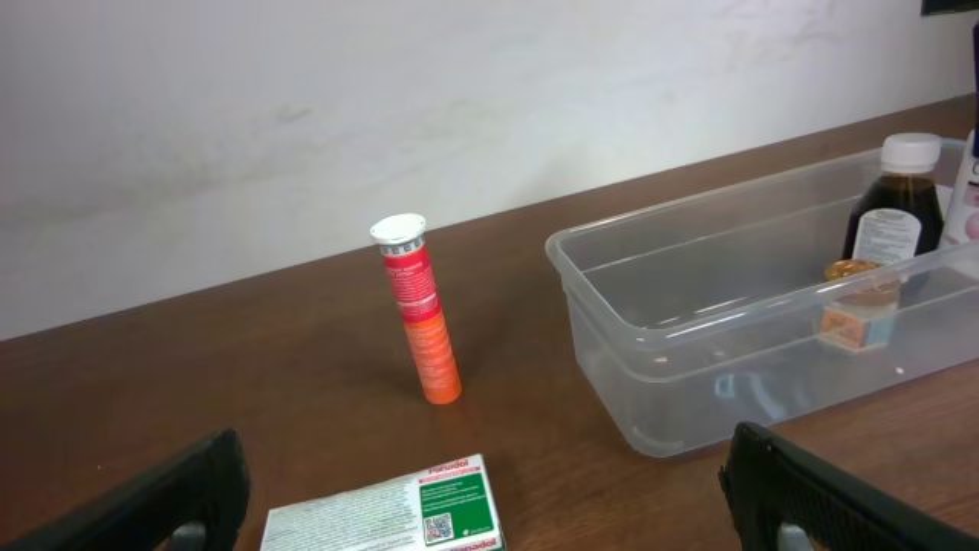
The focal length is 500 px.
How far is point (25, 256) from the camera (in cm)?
55.0
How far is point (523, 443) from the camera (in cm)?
31.7
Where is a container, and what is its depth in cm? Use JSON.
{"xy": [698, 291], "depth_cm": 38.5}
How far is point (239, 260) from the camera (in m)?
0.607
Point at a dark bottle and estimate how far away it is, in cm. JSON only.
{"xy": [895, 216], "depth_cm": 34.8}
